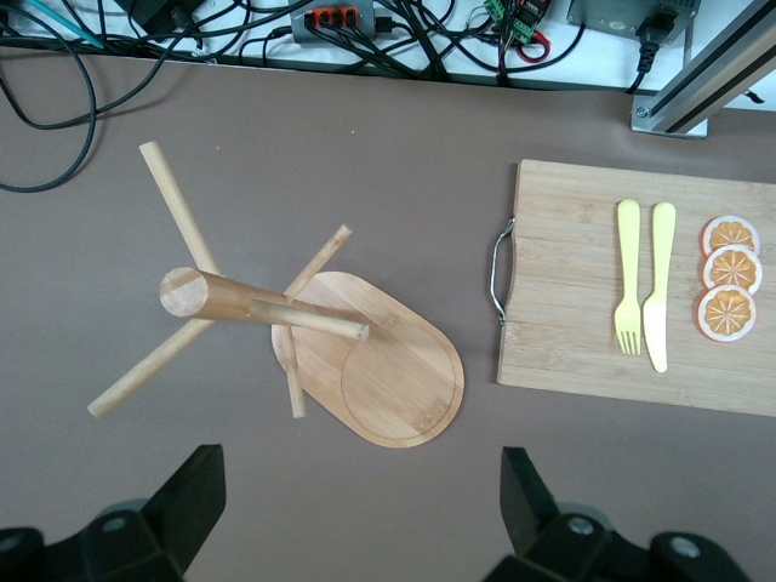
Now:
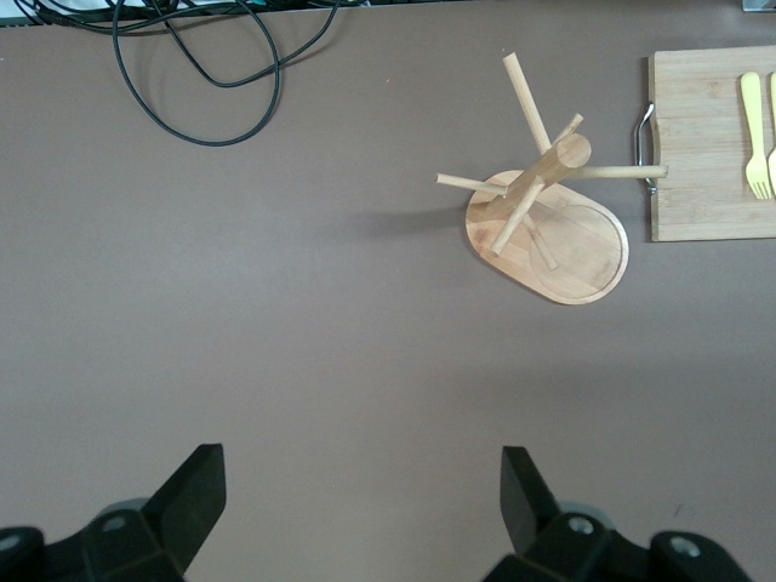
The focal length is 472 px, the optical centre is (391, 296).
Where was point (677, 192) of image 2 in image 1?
[529, 328]
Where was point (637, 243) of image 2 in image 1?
[479, 381]
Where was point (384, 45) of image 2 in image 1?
[222, 109]
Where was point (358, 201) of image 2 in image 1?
[158, 279]
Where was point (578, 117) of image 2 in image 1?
[344, 229]
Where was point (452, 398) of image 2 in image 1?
[225, 537]
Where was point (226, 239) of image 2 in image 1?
[1, 299]
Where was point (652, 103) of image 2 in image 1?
[514, 217]
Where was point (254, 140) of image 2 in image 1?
[58, 191]
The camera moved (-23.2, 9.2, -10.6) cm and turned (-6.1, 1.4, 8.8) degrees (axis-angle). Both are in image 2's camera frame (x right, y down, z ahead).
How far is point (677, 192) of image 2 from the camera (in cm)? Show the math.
In image 1: (529, 328)
Lens distortion: small
With the camera's turn undone = (529, 328) rotated by (6.1, -1.4, -8.8) degrees = (516, 257)
Disparity in x = 516 - 677 = -161 px
Pixels from centre = 516 - 391 = 125 px
Depth = (focal length * move right - pixels from centre * move ahead) / disparity = (472 * (-23.2) - 125 * (-10.6)) / (-161) = (-10950.4 - (-1325)) / (-161) = -9625.4 / (-161) = 59.8 cm
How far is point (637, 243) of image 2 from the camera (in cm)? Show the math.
In image 1: (479, 381)
Lens distortion: small
With the camera's turn undone = (479, 381) rotated by (6.1, -1.4, -8.8) degrees = (474, 317)
Disparity in x = 474 - 637 = -163 px
Pixels from centre = 474 - 391 = 83 px
Depth = (focal length * move right - pixels from centre * move ahead) / disparity = (472 * (-23.2) - 83 * (-10.6)) / (-163) = (-10950.4 - (-879.8)) / (-163) = -10070.6 / (-163) = 61.8 cm
